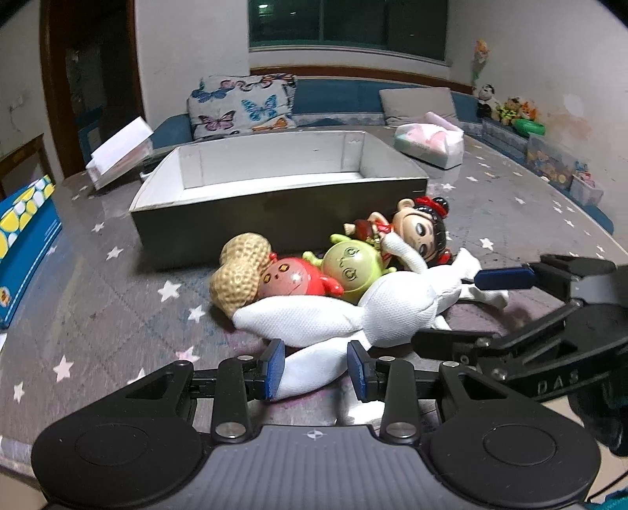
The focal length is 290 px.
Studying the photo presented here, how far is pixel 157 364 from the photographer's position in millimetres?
190

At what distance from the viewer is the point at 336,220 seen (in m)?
0.268

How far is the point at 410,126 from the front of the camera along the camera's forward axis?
495mm

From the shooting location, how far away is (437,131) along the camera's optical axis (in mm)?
466

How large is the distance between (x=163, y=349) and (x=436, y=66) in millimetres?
3301

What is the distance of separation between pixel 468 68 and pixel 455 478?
10.636 feet

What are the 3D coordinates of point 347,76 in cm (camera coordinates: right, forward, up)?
(25.5, 200.6, 165.5)

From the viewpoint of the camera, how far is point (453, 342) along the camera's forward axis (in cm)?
14.1

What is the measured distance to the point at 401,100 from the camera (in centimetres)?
175.8

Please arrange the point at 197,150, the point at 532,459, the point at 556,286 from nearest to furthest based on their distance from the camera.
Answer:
the point at 532,459 → the point at 556,286 → the point at 197,150

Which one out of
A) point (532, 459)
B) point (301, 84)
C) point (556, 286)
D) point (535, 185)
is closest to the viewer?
point (532, 459)

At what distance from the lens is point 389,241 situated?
20.2 centimetres

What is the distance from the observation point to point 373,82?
176.9 centimetres

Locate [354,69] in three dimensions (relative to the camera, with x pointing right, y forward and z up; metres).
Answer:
(0.313, 1.987, 1.734)

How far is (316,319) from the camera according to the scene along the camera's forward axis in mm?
176

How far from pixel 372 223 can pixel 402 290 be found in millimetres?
87

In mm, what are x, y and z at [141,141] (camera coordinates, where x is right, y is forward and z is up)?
(-311, 409, 239)

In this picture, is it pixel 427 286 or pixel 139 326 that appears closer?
pixel 427 286

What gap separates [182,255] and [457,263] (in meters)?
0.259

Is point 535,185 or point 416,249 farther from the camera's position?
point 535,185

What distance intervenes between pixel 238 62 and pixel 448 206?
2.079 metres

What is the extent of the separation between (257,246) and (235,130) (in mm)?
1545

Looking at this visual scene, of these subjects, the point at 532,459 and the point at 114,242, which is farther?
the point at 114,242
